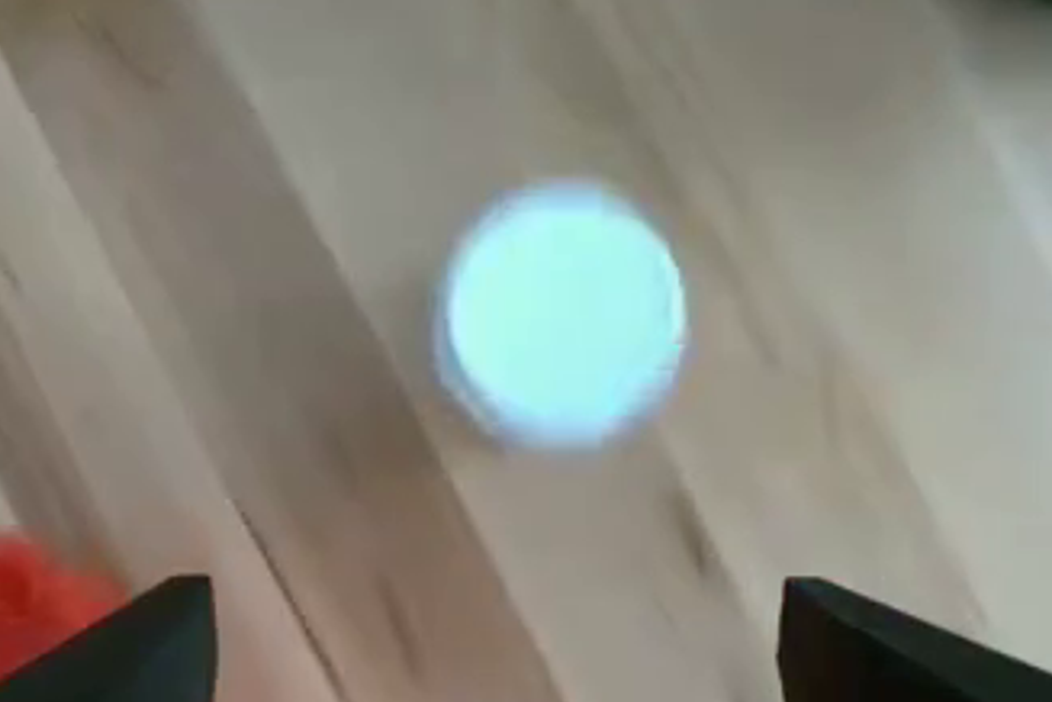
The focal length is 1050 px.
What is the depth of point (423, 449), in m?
0.226
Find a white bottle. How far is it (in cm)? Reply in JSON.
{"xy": [561, 313], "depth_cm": 15.3}
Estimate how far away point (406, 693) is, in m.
0.227
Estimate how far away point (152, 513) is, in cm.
22.8
